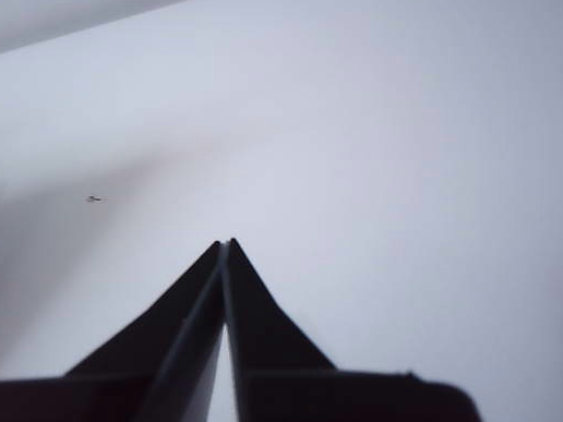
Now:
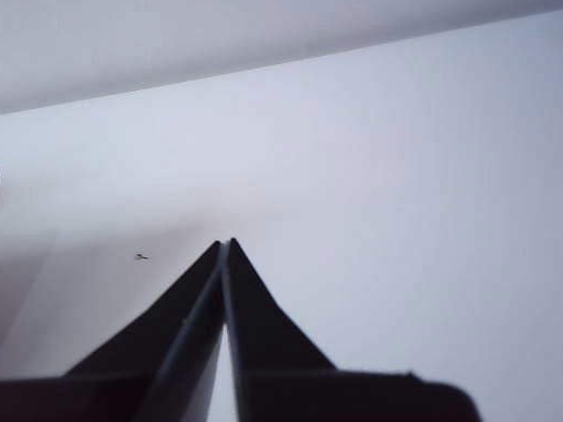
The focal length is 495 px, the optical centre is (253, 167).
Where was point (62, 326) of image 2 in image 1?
[14, 280]
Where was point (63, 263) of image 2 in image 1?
[11, 216]
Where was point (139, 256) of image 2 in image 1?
[91, 199]
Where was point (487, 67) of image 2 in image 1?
out of view
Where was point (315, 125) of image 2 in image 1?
[271, 46]
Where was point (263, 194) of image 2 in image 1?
[220, 122]
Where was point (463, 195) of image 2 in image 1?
[427, 100]
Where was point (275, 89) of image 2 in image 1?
[226, 14]
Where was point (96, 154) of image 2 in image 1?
[38, 100]
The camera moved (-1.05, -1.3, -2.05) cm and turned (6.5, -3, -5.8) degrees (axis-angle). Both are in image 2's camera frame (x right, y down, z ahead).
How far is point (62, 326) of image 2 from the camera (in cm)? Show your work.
Same point in image 1: (14, 280)
Lens distortion: small
Without the rotation = (14, 280) rotated by (-6.5, 3, 5.8) degrees = (26, 313)
Disparity in x = 26 - 62 = -36 px
Pixels from centre = 26 - 253 = -227 px
Depth = (focal length * move right - pixels from centre * move ahead) / disparity = (495 * (-1.05) - (-227) * (-2.05)) / (-36) = (-519.75 - 465.35) / (-36) = -985.1 / (-36) = 27.4 cm
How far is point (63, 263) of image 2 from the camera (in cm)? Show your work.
Same point in image 1: (11, 216)
Lens distortion: small
Without the rotation = (11, 216) rotated by (-6.5, 3, 5.8) degrees = (33, 248)
Disparity in x = 33 - 63 = -30 px
Pixels from centre = 33 - 253 = -220 px
Depth = (focal length * move right - pixels from centre * move ahead) / disparity = (495 * (-1.05) - (-220) * (-2.05)) / (-30) = (-519.75 - 451) / (-30) = -970.75 / (-30) = 32.4 cm
